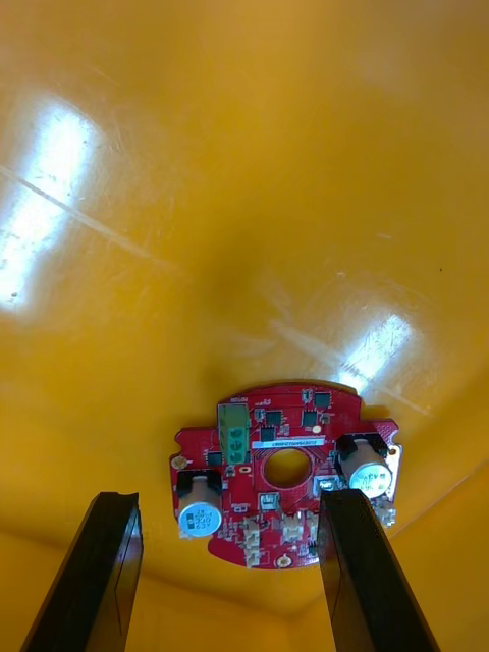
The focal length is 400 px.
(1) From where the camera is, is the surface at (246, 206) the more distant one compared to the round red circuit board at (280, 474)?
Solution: no
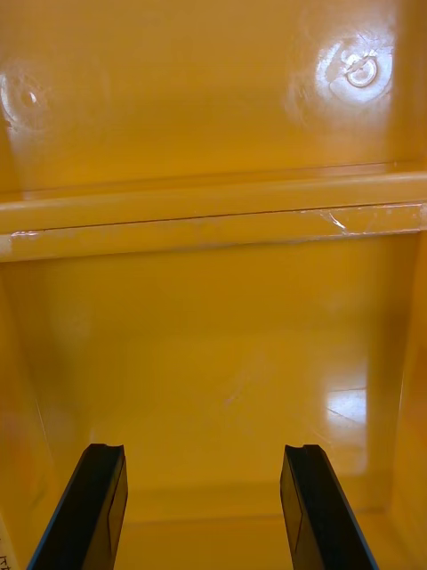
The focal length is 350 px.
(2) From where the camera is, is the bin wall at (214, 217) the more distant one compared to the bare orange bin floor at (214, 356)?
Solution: no
